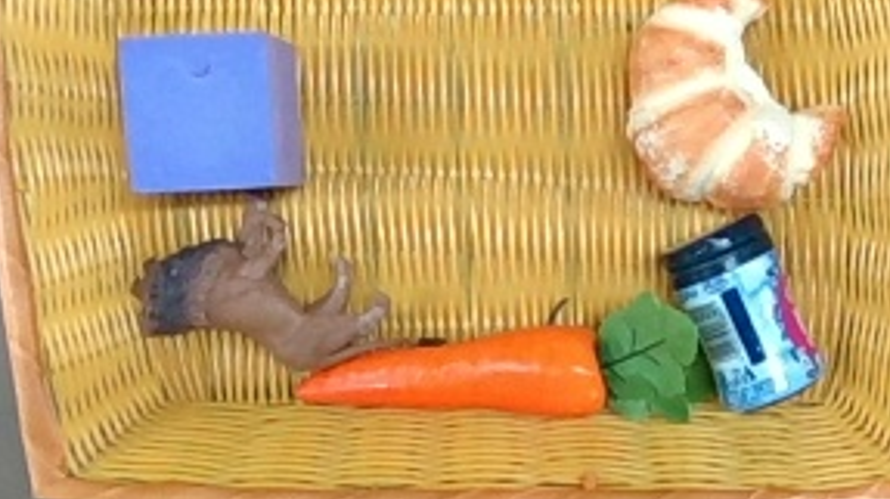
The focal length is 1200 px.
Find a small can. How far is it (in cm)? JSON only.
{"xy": [727, 277], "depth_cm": 51.1}
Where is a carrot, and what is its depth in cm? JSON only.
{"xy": [541, 370], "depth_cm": 52.9}
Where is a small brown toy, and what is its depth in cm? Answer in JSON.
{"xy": [212, 286], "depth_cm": 52.8}
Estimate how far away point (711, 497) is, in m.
0.51
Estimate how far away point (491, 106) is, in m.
0.54
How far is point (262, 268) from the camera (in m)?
0.53
